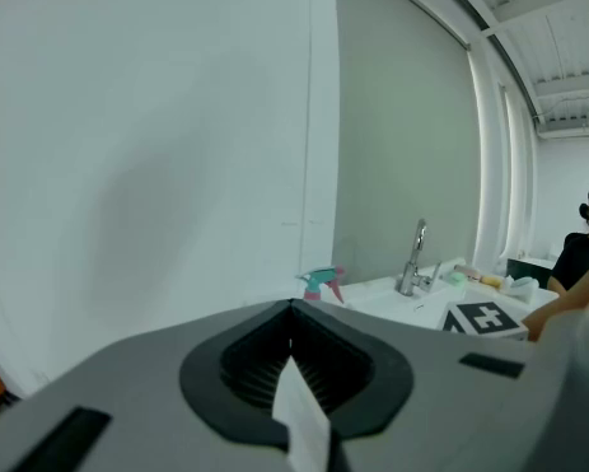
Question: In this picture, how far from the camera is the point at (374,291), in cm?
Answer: I'd estimate 59.1 centimetres.

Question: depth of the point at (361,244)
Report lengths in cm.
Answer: 80.1 centimetres.

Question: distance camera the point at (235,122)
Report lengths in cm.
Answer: Its depth is about 37.4 centimetres.

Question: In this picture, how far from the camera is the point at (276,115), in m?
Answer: 0.399 metres, roughly.

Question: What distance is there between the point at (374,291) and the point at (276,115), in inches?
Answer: My estimate is 23.2 inches.

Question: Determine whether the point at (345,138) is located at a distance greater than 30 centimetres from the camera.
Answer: Yes.

